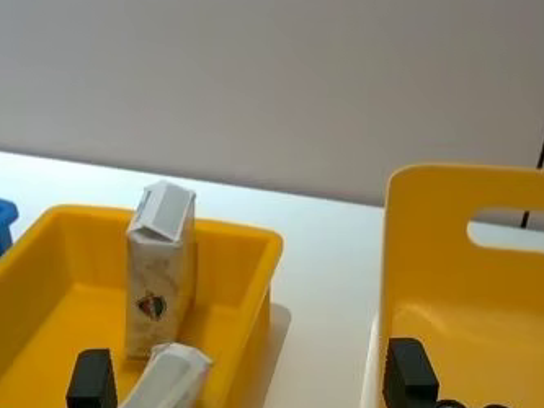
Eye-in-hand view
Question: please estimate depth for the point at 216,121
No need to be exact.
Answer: about 0.64 m

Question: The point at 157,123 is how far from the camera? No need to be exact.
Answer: about 0.65 m

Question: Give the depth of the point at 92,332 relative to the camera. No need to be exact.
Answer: about 0.45 m

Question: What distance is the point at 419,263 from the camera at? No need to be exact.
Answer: about 0.47 m

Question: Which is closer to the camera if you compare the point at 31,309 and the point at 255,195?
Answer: the point at 31,309

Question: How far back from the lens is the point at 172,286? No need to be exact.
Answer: about 0.39 m

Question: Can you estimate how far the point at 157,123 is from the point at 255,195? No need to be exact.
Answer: about 0.13 m

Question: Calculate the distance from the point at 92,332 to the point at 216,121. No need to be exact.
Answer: about 0.27 m

